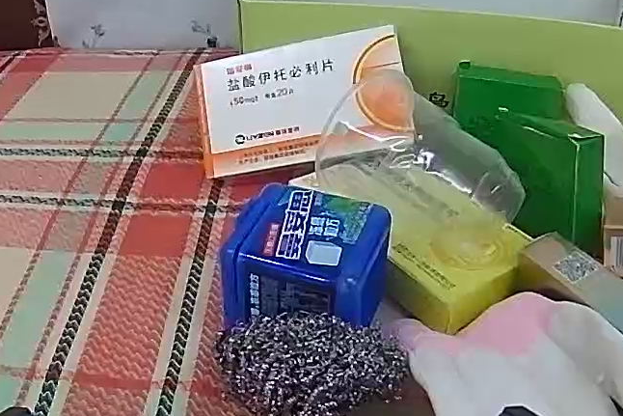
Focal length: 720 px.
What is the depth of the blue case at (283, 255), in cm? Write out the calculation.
Actual span ≈ 6.4 cm
Edges: (220, 256), (386, 254)
Span in the image = sqrt((386 - 220)^2 + (256 - 254)^2) = 166 px
Distance = focal length * actual span / span in the image = 720 * 6.4 / 166 = 27.8 cm
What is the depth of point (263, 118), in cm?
37.8
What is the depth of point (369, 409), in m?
0.273
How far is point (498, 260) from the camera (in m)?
0.308
